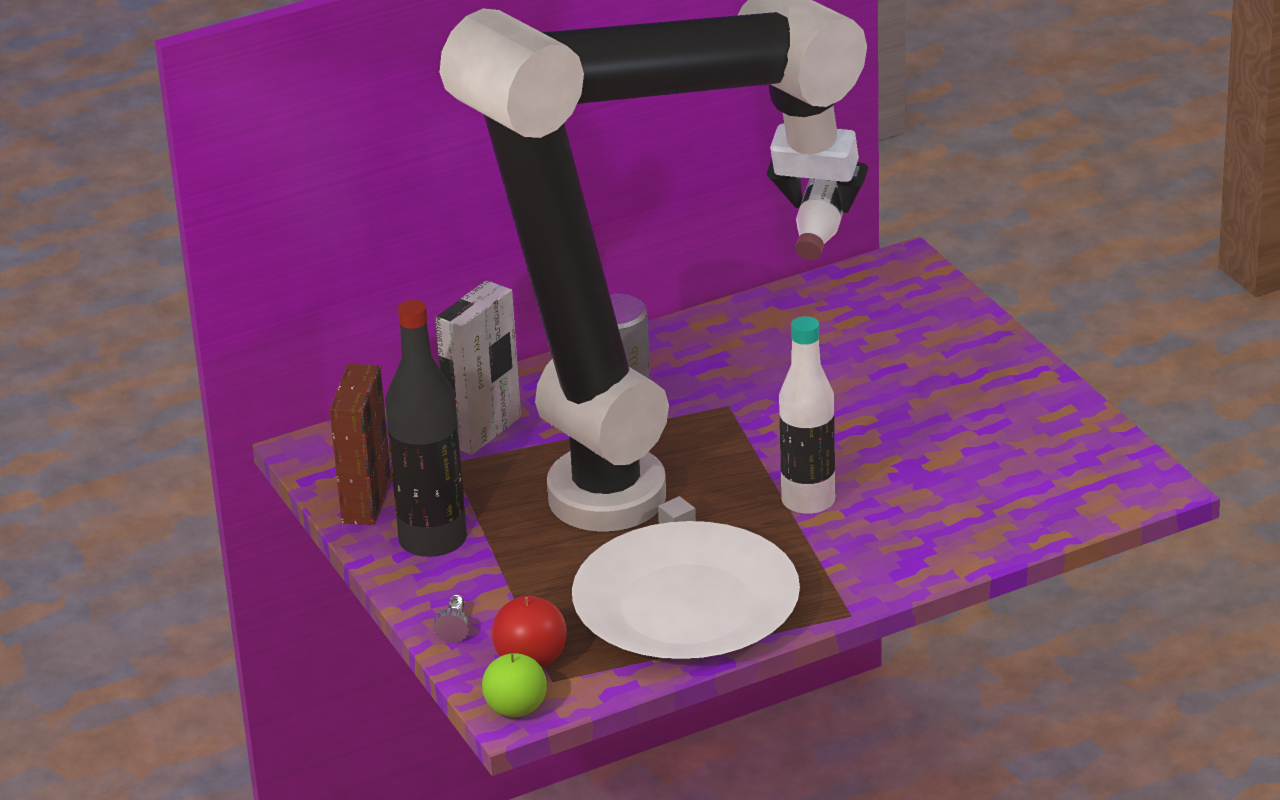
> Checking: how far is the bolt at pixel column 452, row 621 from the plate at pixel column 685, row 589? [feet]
approximately 0.8 feet
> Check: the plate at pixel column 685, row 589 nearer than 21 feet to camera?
yes
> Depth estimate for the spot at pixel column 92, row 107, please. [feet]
approximately 21.2 feet
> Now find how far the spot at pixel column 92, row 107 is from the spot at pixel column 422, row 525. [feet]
approximately 8.7 feet
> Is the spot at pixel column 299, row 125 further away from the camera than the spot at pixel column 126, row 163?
no
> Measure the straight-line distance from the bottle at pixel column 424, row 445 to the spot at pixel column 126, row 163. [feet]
approximately 8.2 feet
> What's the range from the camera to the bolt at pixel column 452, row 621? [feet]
approximately 12.7 feet
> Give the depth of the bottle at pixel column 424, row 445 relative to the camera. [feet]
approximately 12.9 feet
